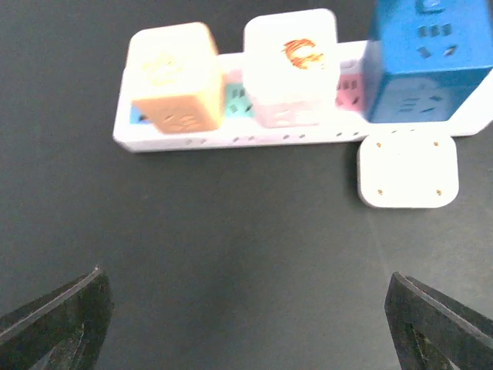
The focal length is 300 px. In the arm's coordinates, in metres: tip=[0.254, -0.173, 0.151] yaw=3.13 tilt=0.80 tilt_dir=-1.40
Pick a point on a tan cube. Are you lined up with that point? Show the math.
Tan cube: pixel (173, 68)
Going straight down, the gripper lands at: (283, 292)
Gap right in the image ≈ -0.061 m
Gap up in the image ≈ 0.137 m
Image right, in the arm's axes = (cos(yaw), sin(yaw)) = (cos(3.13), sin(3.13)) = (-1.000, 0.012)
Image up, in the arm's axes = (-sin(yaw), cos(yaw)) = (-0.012, -1.000)
Move = gap right × image right + gap up × image up = -0.061 × (-1.000, 0.012) + 0.137 × (-0.012, -1.000) = (0.059, -0.138) m
Target = tip + move = (0.254, -0.173) + (0.059, -0.138) = (0.313, -0.311) m
Distance to move = √(0.059² + (-0.138)²) = 0.150 m
Lined up (within 0.02 m)? 0.150 ≥ 0.02, so no
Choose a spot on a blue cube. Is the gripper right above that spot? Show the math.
Blue cube: pixel (428, 57)
Going straight down, the gripper lands at: (283, 292)
Gap right in the image ≈ 0.092 m
Gap up in the image ≈ 0.125 m
Image right, in the arm's axes = (cos(yaw), sin(yaw)) = (cos(3.13), sin(3.13)) = (-1.000, 0.012)
Image up, in the arm's axes = (-sin(yaw), cos(yaw)) = (-0.012, -1.000)
Move = gap right × image right + gap up × image up = 0.092 × (-1.000, 0.012) + 0.125 × (-0.012, -1.000) = (-0.093, -0.124) m
Target = tip + move = (0.254, -0.173) + (-0.093, -0.124) = (0.161, -0.297) m
Distance to move = √((-0.093)² + (-0.124)²) = 0.155 m
Lined up (within 0.02 m)? 0.155 ≥ 0.02, so no
